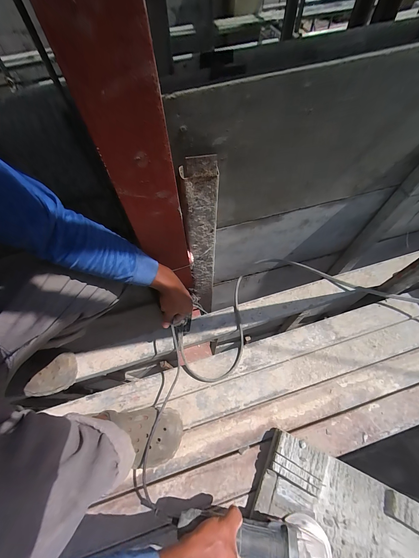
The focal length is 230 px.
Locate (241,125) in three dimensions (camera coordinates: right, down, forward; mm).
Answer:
(59, -289, 450)

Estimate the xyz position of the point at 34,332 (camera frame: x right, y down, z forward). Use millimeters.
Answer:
(-317, 97, 409)

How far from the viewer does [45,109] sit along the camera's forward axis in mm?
421

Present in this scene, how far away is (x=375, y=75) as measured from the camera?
431 mm

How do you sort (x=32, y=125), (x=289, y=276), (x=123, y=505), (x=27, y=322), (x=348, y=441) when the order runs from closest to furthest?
(x=27, y=322) < (x=32, y=125) < (x=123, y=505) < (x=348, y=441) < (x=289, y=276)

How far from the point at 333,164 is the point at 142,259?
0.528m

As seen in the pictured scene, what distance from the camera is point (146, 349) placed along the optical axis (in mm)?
679

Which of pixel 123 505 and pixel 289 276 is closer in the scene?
pixel 123 505

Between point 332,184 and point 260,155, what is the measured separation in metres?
0.264

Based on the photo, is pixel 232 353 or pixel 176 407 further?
pixel 232 353

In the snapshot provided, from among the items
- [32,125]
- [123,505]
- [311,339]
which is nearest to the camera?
[32,125]

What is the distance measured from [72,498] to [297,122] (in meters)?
0.652

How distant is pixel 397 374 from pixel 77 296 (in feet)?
2.723

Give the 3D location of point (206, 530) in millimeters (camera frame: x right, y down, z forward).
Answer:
(-6, 421, 376)

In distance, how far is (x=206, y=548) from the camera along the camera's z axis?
361 mm

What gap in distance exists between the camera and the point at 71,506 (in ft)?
0.681

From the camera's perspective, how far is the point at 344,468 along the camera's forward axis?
1.715ft

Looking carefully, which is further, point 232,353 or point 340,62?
point 232,353

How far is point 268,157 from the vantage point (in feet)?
1.766

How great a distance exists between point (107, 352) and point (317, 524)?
2.088ft

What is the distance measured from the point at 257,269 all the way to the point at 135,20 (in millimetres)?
826

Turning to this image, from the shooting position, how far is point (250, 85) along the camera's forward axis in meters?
0.404

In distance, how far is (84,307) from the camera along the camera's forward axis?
1.569 feet
